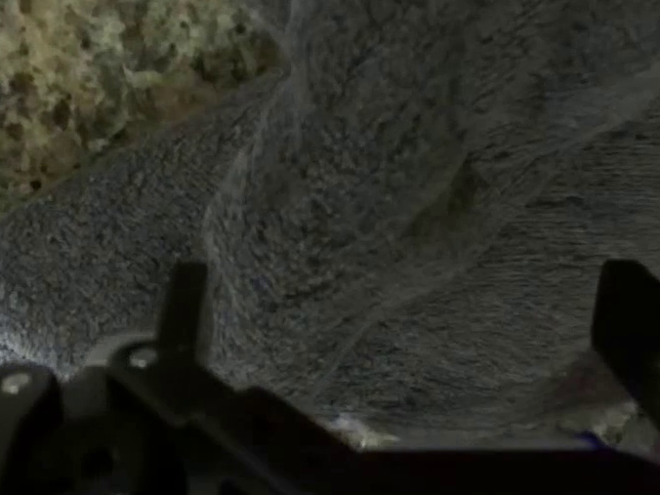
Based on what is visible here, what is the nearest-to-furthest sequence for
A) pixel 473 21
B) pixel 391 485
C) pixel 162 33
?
pixel 391 485
pixel 473 21
pixel 162 33

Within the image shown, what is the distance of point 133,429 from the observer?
4.39 inches

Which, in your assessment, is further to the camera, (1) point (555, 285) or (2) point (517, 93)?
(1) point (555, 285)

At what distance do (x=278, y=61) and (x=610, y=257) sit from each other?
4.84 inches

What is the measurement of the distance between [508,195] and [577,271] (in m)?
0.04

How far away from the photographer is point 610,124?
0.636 ft

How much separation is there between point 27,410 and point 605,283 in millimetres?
122

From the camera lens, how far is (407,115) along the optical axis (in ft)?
0.55

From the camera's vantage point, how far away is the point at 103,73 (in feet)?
0.74

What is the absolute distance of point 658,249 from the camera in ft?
0.79

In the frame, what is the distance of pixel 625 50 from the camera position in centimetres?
16.8

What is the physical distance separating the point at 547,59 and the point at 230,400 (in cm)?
11.8

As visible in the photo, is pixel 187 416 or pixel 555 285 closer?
pixel 187 416

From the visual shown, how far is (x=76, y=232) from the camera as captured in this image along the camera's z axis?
0.22 meters

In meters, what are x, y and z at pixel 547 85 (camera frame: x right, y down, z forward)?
(0.052, -0.039, 0.177)

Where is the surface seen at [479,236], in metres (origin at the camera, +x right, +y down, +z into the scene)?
(0.045, -0.003, 0.220)

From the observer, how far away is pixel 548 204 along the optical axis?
22.9cm

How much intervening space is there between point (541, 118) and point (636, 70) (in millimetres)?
24

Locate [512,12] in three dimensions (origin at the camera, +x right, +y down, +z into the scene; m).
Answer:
(0.041, -0.053, 0.164)

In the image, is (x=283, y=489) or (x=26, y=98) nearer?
(x=283, y=489)

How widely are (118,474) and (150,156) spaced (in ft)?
0.40

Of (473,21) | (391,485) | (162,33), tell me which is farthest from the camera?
(162,33)

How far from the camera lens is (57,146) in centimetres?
23.8
